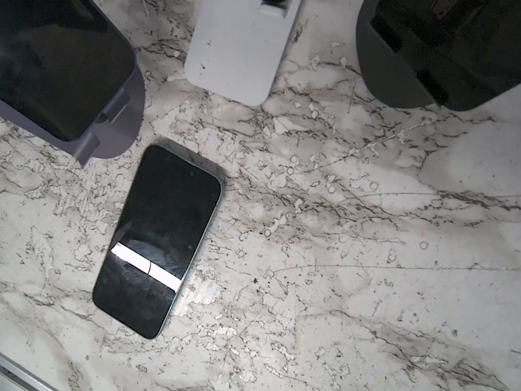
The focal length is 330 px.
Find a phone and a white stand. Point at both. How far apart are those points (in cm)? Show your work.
Phone: at (176, 190), depth: about 25.9 cm
White stand: at (241, 29), depth: about 23.6 cm
Difference in the image plane: about 11.6 cm
Depth difference = 25.9 - 23.6 = 2.3 cm
Total distance = sqrt(difference in the image plane^2 + depth difference^2) = sqrt(11.6^2 + 2.3^2) = 11.8 cm
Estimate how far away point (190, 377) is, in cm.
29.4
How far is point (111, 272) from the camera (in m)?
0.284
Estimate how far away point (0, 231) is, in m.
0.312
